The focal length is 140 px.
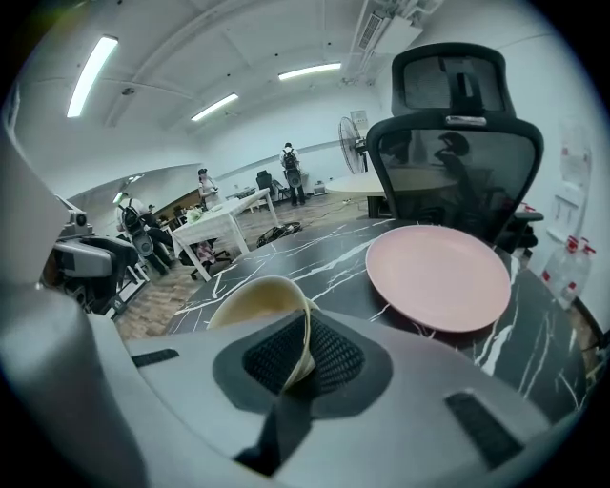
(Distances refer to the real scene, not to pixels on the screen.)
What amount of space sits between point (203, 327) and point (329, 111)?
15.756 ft

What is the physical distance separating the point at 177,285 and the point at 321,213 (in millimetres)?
2777

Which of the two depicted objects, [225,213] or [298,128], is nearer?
[225,213]

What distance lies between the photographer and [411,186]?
364 millimetres

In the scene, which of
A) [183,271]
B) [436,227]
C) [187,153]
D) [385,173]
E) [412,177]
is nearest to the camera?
[436,227]

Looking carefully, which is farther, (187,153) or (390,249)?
(187,153)

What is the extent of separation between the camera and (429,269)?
20.5cm

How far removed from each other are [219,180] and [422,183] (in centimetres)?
542.4

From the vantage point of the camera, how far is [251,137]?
11.707 ft

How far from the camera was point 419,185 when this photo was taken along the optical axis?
0.345 metres

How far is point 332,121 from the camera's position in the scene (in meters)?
3.261

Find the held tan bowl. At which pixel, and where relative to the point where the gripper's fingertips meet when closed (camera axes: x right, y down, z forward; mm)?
(250,301), offset (-54, 12, 38)

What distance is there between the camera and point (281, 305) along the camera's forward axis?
141 mm

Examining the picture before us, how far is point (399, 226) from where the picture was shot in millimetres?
364

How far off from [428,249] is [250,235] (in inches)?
109.97

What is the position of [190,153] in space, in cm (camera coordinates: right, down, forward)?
(-361.7, -275.6, 336.1)

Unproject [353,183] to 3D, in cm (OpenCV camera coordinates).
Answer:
(33.2, -41.3, 94.8)

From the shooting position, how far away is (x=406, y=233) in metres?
0.278
